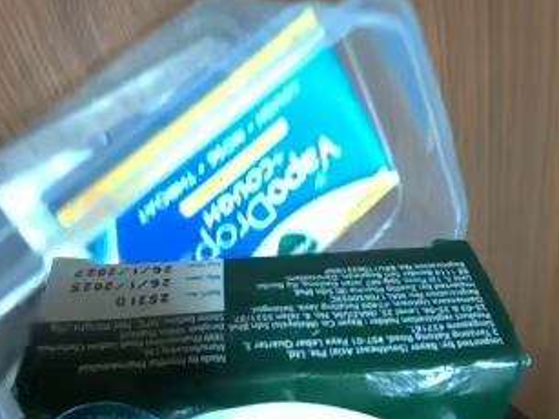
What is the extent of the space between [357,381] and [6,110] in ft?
0.666

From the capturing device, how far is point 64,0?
222mm

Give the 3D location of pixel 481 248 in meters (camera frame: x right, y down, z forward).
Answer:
(0.160, 0.031, 0.469)

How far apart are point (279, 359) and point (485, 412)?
27 millimetres

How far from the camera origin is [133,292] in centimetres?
7.8

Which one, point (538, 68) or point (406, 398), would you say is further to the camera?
point (538, 68)

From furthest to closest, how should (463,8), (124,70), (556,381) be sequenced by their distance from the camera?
(556,381)
(463,8)
(124,70)

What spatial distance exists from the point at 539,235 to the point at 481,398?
1.597 ft

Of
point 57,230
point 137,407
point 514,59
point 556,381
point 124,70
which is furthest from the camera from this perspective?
point 556,381

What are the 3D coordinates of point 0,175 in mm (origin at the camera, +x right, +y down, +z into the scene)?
(-99, -12, 208)

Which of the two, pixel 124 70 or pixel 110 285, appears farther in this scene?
pixel 124 70

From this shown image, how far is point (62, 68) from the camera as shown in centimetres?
23.2

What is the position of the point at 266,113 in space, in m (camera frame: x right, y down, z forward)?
(-0.004, -0.032, 0.201)

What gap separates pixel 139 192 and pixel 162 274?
110 millimetres

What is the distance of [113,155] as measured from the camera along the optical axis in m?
0.189

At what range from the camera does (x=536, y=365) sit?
63.0cm

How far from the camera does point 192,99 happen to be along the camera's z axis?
7.60 inches

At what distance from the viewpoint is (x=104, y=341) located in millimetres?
72

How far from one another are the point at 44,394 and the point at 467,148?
1.237ft

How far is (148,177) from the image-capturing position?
187 mm

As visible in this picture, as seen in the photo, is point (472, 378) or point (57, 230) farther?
point (57, 230)

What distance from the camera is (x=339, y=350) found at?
0.071 meters
